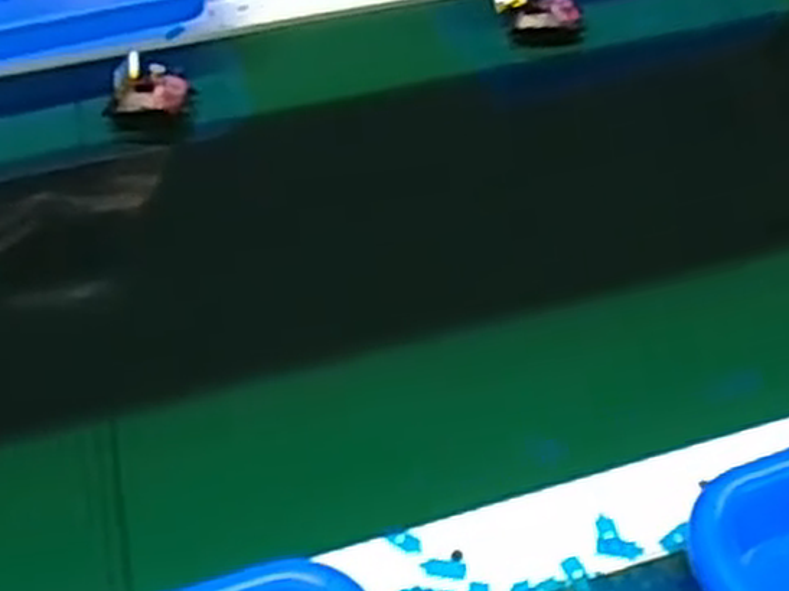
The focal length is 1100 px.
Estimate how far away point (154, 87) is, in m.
0.608
